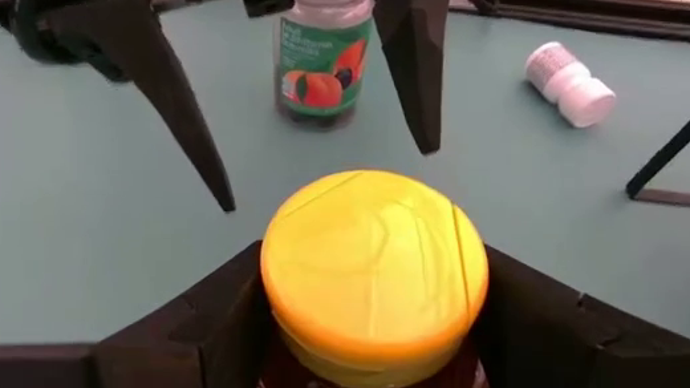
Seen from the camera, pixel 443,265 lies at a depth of 8.5 cm.
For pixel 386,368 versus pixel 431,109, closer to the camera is pixel 386,368.
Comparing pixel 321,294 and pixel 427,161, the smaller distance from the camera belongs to pixel 321,294.
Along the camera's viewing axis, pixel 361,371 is 8.1 cm out.
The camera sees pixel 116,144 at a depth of 27.3 cm.
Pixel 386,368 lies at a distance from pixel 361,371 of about 0.5 cm.
